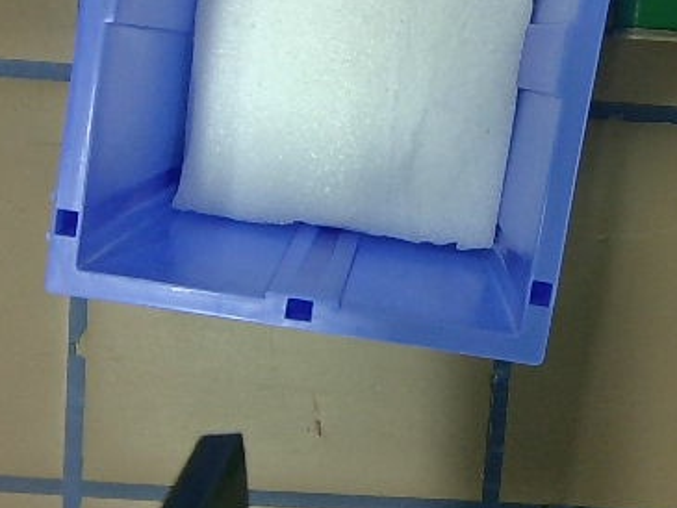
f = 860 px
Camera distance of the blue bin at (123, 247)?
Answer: 372 millimeters
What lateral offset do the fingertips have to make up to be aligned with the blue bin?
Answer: left by 149 millimeters
